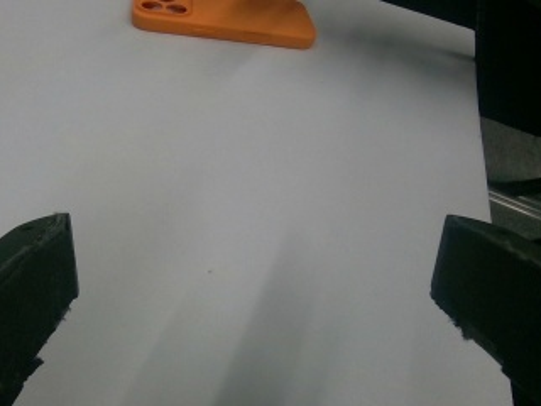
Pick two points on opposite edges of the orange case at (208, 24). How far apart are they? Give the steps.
True size ≈ 15.3 cm
Edges: (132, 24), (313, 24)
Apparent size = 313 − 132 = 181 px
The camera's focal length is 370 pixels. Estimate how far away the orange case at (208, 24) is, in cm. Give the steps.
Distance = focal length × true size ÷ apparent size = 370 × 15.3 ÷ 181 = 31.3 cm
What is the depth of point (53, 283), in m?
0.076
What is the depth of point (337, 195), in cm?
20.6
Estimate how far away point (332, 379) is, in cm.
14.1
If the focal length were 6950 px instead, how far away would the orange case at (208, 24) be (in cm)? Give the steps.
Distance = focal length × true size ÷ apparent size = 6950 × 15.3 ÷ 181 = 587.5 cm
